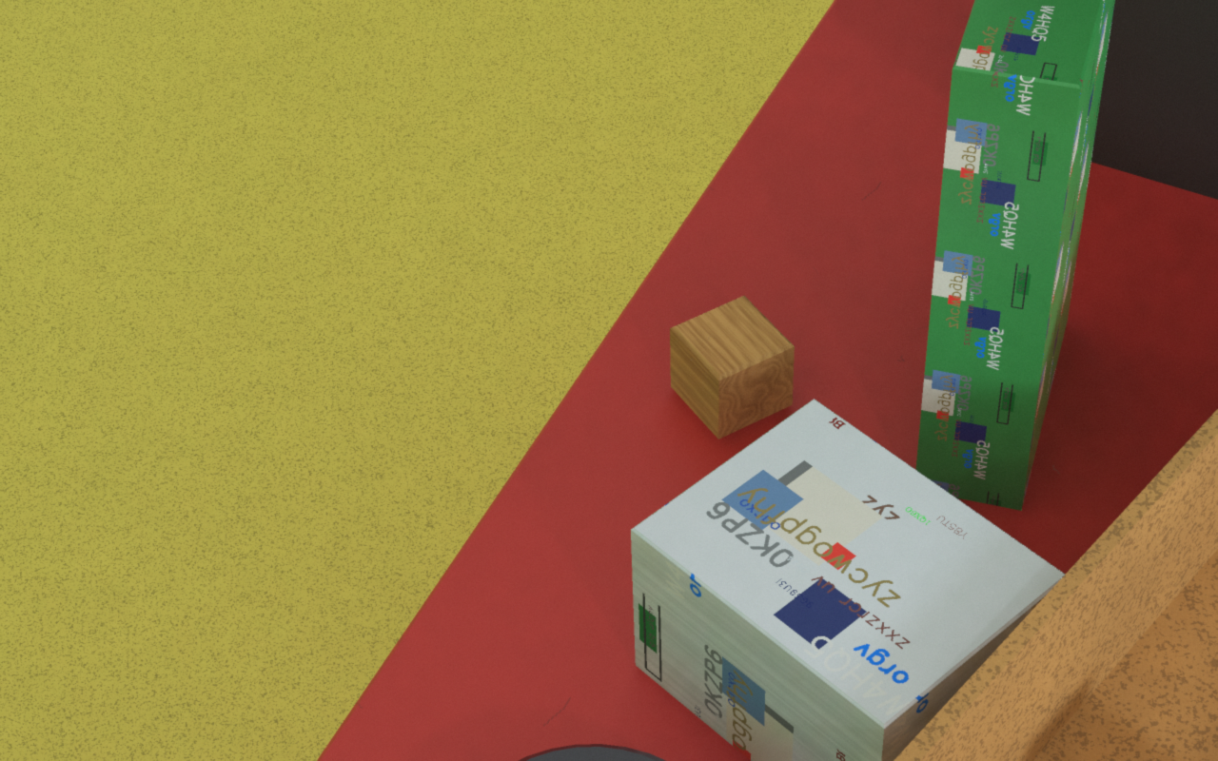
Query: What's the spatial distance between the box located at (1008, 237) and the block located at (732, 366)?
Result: About 12.6 cm apart.
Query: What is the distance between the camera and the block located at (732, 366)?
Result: The depth is 79.6 cm.
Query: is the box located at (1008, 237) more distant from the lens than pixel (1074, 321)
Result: No
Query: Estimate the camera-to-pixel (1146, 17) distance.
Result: 86.1 cm, roughly.
